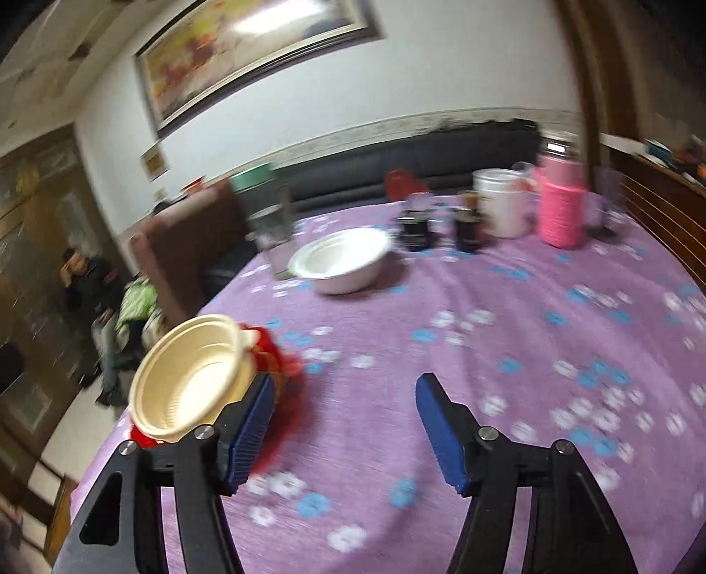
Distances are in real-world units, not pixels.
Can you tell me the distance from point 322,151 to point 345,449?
178.4cm

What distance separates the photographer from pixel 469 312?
30.7cm

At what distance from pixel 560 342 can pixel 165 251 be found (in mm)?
1471

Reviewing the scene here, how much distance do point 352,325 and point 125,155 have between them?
3000mm

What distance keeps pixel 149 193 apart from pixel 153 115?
0.79 meters

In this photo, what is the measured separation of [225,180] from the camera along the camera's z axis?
162.2 cm

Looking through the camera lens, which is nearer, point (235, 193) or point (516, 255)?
point (516, 255)

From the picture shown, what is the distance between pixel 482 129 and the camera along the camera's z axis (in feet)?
4.11

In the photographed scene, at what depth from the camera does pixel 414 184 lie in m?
0.98

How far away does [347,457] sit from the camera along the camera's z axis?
0.20 meters

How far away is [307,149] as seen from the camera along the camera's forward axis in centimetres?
166.5

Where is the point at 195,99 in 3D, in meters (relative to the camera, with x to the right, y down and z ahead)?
(-1.153, -1.436, 1.503)

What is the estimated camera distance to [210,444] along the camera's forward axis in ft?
0.22

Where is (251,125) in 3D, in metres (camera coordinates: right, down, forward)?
(-0.686, -1.126, 1.613)

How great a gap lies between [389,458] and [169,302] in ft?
4.71

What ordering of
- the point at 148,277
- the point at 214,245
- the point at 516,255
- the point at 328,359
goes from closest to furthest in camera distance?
the point at 328,359 → the point at 516,255 → the point at 148,277 → the point at 214,245

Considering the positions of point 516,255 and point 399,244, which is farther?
point 399,244

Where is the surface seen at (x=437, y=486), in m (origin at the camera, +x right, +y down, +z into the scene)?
(0.063, 0.144, 0.160)

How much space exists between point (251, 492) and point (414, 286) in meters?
0.31

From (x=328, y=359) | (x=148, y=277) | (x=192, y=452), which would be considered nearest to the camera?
(x=192, y=452)

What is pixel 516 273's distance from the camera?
13.42 inches

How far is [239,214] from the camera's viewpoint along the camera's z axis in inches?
65.66

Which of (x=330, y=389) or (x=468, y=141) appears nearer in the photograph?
(x=330, y=389)
